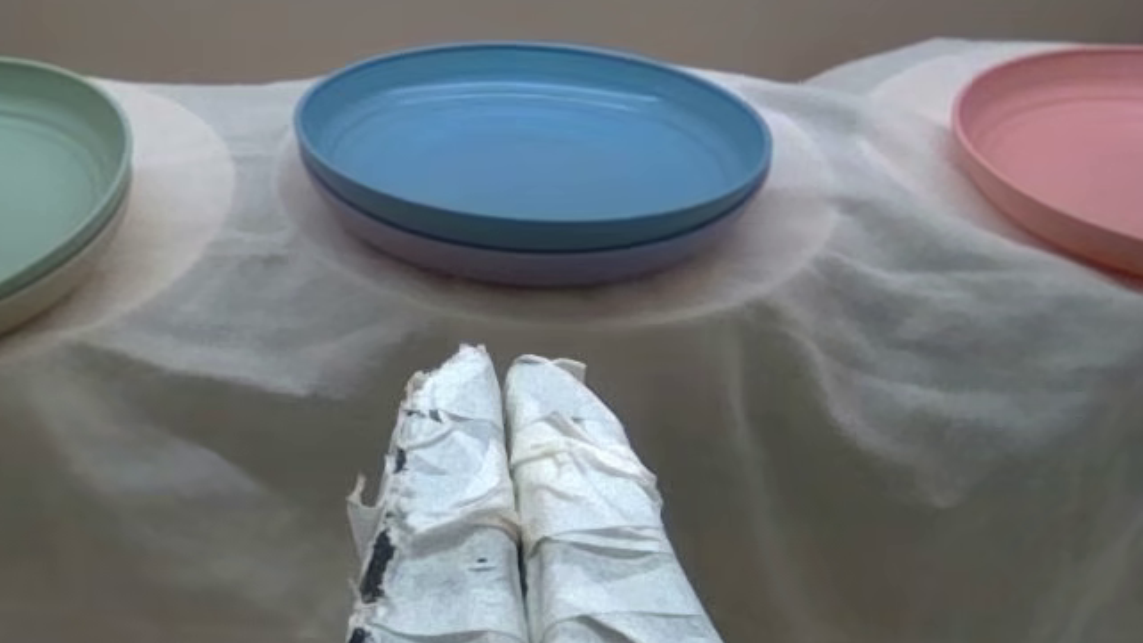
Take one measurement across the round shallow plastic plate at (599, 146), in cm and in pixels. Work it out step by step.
Actual size ≈ 19.4 cm
Endpoints: (301, 146), (770, 146)
Apparent size = 770 − 301 = 469 px
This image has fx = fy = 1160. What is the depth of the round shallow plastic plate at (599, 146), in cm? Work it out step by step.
Distance from the camera = focal length × actual size ÷ apparent size = 1160 × 19.4 ÷ 469 = 48.0 cm
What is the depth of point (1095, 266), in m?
0.443
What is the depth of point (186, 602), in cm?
41.7
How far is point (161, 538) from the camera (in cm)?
41.1
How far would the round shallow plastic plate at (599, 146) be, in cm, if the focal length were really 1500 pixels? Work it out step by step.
Distance from the camera = focal length × actual size ÷ apparent size = 1500 × 19.4 ÷ 469 = 62.0 cm
